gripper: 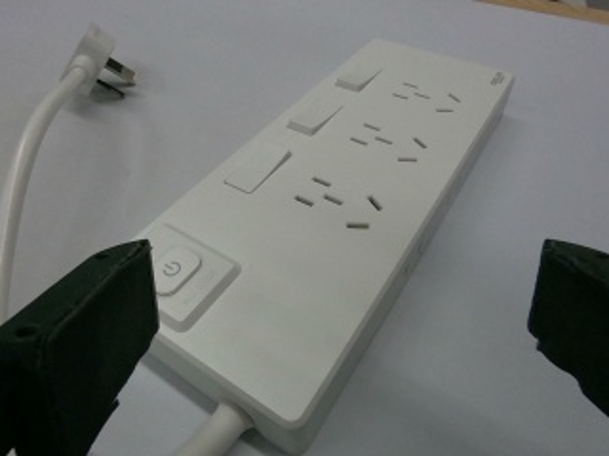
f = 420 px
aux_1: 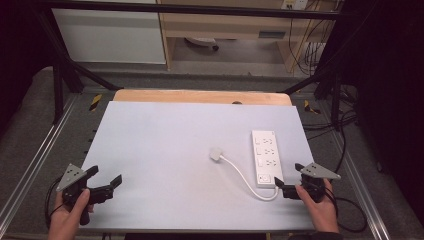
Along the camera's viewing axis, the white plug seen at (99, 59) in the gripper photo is 23 cm out.
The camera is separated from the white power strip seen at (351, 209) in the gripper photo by 16 cm.
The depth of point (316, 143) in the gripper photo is 18 cm.
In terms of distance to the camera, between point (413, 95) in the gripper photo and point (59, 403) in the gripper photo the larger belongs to point (413, 95) in the gripper photo.
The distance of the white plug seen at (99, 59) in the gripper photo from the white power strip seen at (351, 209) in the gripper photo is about 18 cm.
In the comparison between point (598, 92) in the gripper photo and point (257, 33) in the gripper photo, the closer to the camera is point (598, 92) in the gripper photo.
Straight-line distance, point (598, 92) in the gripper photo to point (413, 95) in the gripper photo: 14 cm.
